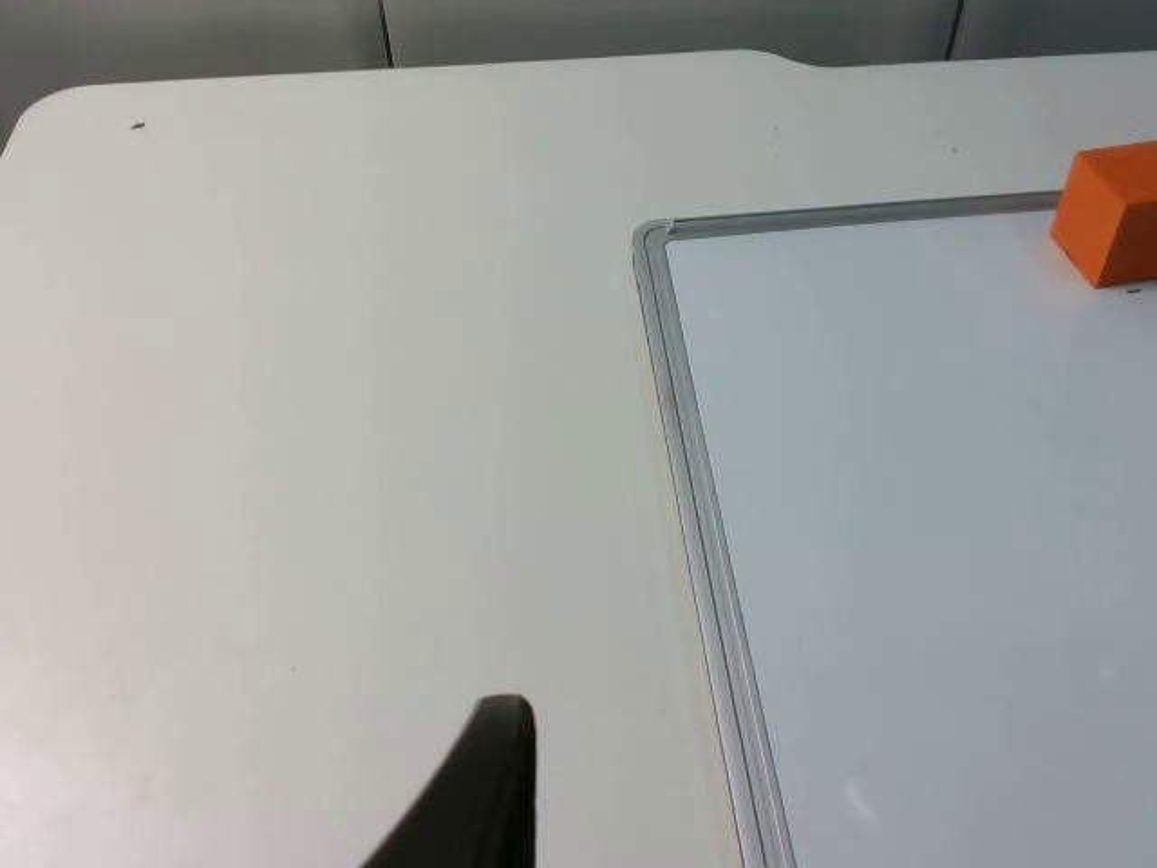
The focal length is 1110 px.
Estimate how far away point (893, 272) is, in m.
0.58
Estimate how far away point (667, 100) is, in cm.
70.6
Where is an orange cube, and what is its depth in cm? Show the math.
Position in the image: (1110, 212)
Opposite edges: (1104, 147), (1104, 286)
Size in pixels = 286 - 147 = 139 px
True size: about 6.8 cm
Distance from the camera = focal length * true size / size in pixels = 1110 * 6.8 / 139 = 54.3 cm
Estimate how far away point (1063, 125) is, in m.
0.68
